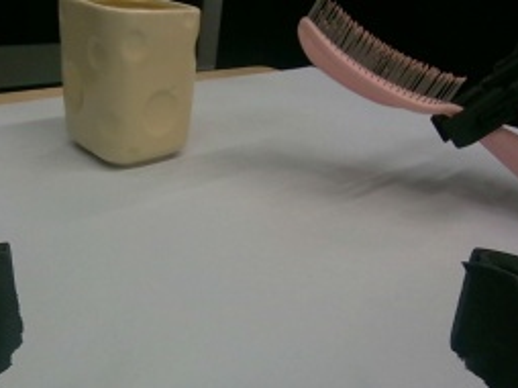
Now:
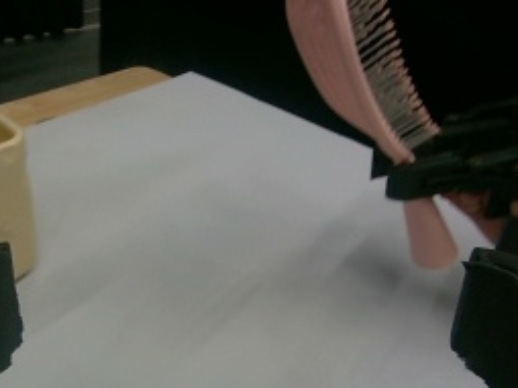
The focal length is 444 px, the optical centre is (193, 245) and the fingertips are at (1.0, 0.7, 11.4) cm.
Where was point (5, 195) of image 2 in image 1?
[178, 57]
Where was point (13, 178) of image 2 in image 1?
[187, 44]
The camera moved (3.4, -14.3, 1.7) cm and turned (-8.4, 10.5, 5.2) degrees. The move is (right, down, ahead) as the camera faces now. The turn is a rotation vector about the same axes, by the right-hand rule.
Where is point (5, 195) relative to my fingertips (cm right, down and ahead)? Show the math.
In image 1: (178, 57)
Lens distortion: small
Corrected for the turn = (178, 57) rotated by (8.4, -10.5, -5.2) degrees = (68, -26)
Parallax in y = -26 - 195 = -221 px
Pixels from centre = -26 - 245 = -271 px
Depth = (focal length * move down - pixels from centre * move ahead) / parallax = (444 * (-14.3) - (-271) * 1.7) / (-221) = (-6349.2 - (-460.7)) / (-221) = -5888.5 / (-221) = 26.6 cm
Right of the camera = (x - centre x) * depth / focal length = (5 - 193) * 26.6 / 444 = -11.3 cm
Down from the camera = (y - centre y) * depth / focal length = (195 - 245) * 26.6 / 444 = -3.0 cm
From the fingertips = (right, down, depth) - fingertips = (-11.3, -3.0, 26.6) - (1.0, 0.7, 11.4) = (-12.3, -3.7, 15.2) cm
Would the fingertips close on that exact spot? no
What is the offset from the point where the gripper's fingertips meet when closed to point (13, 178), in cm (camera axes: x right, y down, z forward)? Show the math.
In image 1: (187, 44)
Lens distortion: small
Corrected for the turn = (187, 44) rotated by (8.4, -10.5, -5.2) degrees = (77, -42)
Parallax in y = -42 - 178 = -220 px
Pixels from centre = -42 - 245 = -287 px
Depth = (focal length * move down - pixels from centre * move ahead) / parallax = (444 * (-14.3) - (-287) * 1.7) / (-220) = (-6349.2 - (-487.9)) / (-220) = -5861.3 / (-220) = 26.6 cm
Right of the camera = (x - centre x) * depth / focal length = (13 - 193) * 26.6 / 444 = -10.8 cm
Down from the camera = (y - centre y) * depth / focal length = (178 - 245) * 26.6 / 444 = -4.0 cm
From the fingertips = (right, down, depth) - fingertips = (-10.8, -4.0, 26.6) - (1.0, 0.7, 11.4) = (-11.8, -4.7, 15.2) cm
Would the fingertips close on that exact spot? no
